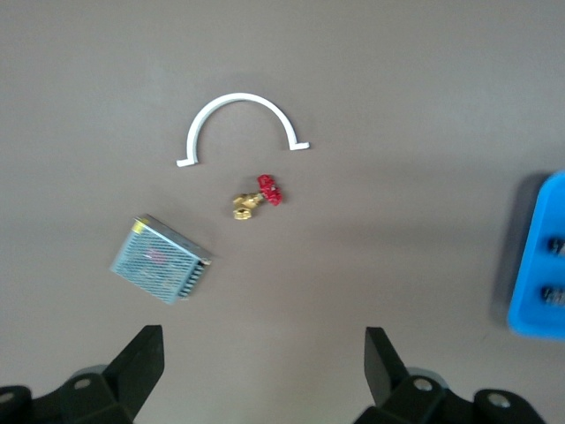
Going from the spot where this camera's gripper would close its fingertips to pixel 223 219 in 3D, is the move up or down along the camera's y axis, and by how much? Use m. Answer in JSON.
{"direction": "up", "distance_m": 0.056}

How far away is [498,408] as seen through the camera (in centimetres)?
9.2

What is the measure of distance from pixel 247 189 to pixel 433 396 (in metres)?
0.467

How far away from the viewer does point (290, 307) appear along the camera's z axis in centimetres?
58.7

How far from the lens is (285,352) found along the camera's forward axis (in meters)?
0.607

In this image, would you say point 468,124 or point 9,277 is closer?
point 468,124

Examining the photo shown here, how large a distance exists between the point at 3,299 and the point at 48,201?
208 mm

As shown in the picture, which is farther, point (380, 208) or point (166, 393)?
point (166, 393)

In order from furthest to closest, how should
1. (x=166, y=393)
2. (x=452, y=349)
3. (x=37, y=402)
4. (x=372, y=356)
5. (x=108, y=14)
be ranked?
(x=166, y=393)
(x=452, y=349)
(x=108, y=14)
(x=372, y=356)
(x=37, y=402)

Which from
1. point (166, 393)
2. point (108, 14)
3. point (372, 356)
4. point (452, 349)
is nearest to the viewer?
point (372, 356)

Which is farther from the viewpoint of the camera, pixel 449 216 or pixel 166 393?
pixel 166 393

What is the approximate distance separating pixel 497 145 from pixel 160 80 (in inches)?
20.40

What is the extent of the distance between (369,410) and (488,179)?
53.8 cm

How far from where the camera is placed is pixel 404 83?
0.499m

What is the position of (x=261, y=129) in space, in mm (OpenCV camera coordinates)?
(-36, -132, 523)

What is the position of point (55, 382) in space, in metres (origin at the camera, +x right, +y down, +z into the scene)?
(-0.436, 0.315, 0.642)

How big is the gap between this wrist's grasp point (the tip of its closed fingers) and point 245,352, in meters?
0.486

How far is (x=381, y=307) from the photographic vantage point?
0.580 m

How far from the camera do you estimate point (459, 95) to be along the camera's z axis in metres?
0.500

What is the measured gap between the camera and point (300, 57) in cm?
49.8

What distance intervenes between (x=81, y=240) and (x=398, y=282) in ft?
1.765

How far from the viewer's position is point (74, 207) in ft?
1.847

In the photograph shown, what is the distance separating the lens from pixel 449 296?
57.0 centimetres

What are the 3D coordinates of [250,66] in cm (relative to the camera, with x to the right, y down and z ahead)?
(-5.2, -22.0, 50.3)

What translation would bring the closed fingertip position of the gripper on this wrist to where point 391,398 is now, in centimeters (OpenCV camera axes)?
(4.1, -0.9, -6.6)

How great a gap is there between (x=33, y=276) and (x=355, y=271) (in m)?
0.560

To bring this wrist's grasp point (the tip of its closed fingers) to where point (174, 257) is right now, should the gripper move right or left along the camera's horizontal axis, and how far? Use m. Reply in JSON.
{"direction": "left", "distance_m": 0.165}
